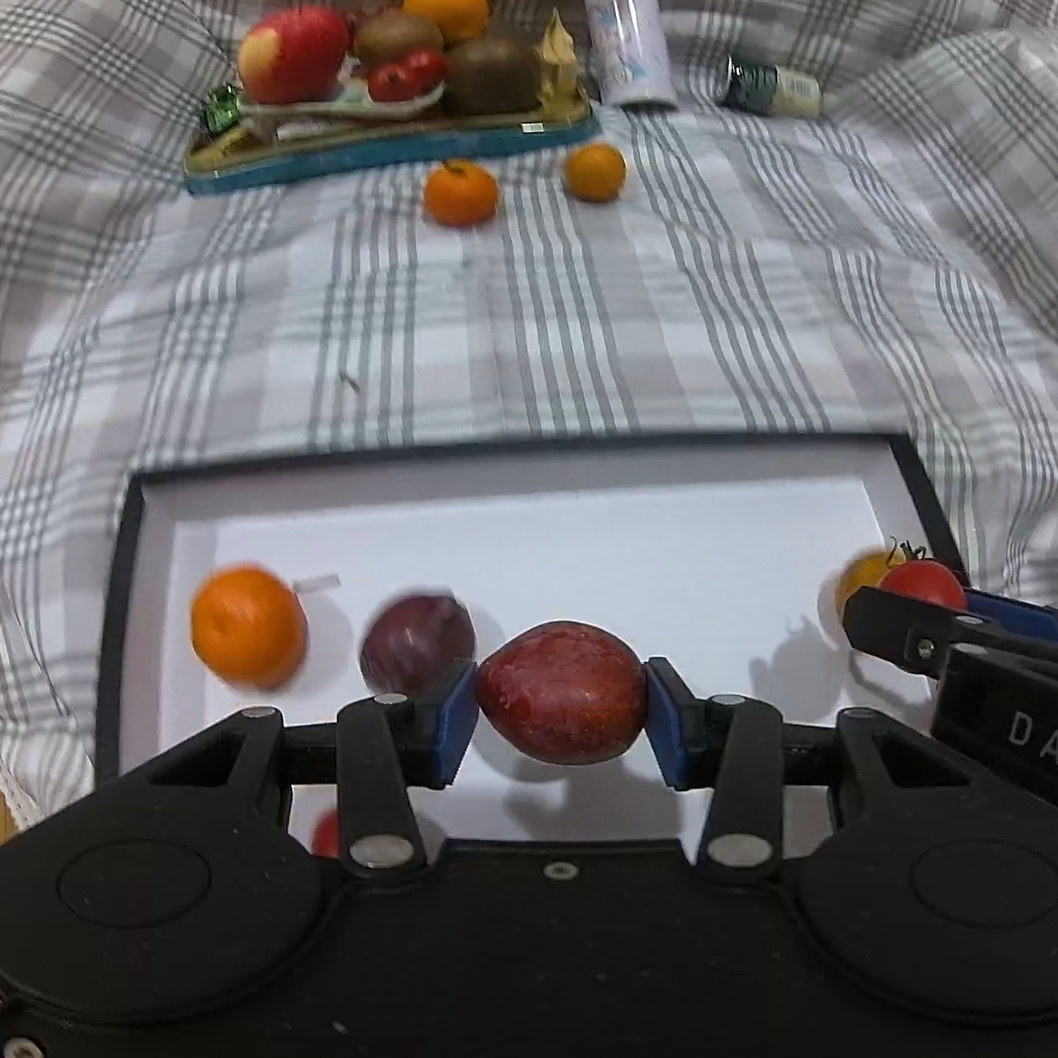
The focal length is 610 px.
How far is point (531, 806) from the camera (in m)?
0.199
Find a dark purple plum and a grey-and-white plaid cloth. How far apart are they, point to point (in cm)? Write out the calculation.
Dark purple plum: at (417, 642), depth ≈ 18.9 cm
Grey-and-white plaid cloth: at (640, 325), depth ≈ 30.0 cm
Gap across the image ≈ 16.6 cm
Depth gap = 30.0 − 18.9 = 11.1 cm
Straight-line distance = √(gap across the image² + depth gap²) = √(16.6² + 11.1²) = 20.0 cm
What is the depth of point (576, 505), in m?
0.253
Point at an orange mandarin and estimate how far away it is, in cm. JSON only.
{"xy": [249, 627], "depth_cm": 17.9}
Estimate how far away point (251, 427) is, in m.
0.252
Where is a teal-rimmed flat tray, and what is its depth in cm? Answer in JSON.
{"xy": [395, 150], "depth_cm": 34.3}
